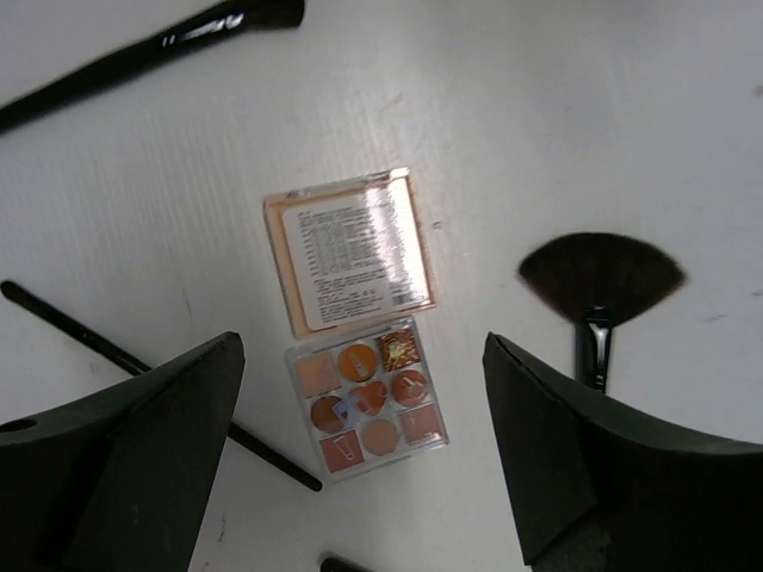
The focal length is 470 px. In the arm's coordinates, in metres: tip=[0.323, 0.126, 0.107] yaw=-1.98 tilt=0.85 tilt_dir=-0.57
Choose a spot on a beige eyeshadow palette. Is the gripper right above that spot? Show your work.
Beige eyeshadow palette: pixel (364, 386)
Going straight down, the gripper lands at: (339, 318)
Offset right in the image ≈ 0.013 m
Offset up in the image ≈ -0.035 m
Image right, in the arm's axes = (cos(yaw), sin(yaw)) = (cos(-1.98), sin(-1.98)) = (-0.398, -0.917)
Image up, in the arm's axes = (-sin(yaw), cos(yaw)) = (0.917, -0.398)
Move = offset right × image right + offset up × image up = 0.013 × (-0.398, -0.917) + (-0.035) × (0.917, -0.398) = (-0.037, 0.002) m
Goal = tip + move = (0.323, 0.126) + (-0.037, 0.002) = (0.286, 0.128) m
Distance to move = √((-0.037)² + 0.002²) = 0.037 m
Lined up (within 0.02 m)? 0.037 ≥ 0.02, so no
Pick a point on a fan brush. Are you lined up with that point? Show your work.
Fan brush: pixel (600, 279)
Going straight down, the gripper lands at: (339, 318)
Offset right in the image ≈ 0.133 m
Offset up in the image ≈ 0.020 m
Image right, in the arm's axes = (cos(yaw), sin(yaw)) = (cos(-1.98), sin(-1.98)) = (-0.398, -0.917)
Image up, in the arm's axes = (-sin(yaw), cos(yaw)) = (0.917, -0.398)
Move = offset right × image right + offset up × image up = 0.133 × (-0.398, -0.917) + 0.020 × (0.917, -0.398) = (-0.035, -0.130) m
Goal = tip + move = (0.323, 0.126) + (-0.035, -0.130) = (0.288, -0.004) m
Distance to move = √((-0.035)² + (-0.130)²) = 0.135 m
Lined up (within 0.02 m)? 0.135 ≥ 0.02, so no
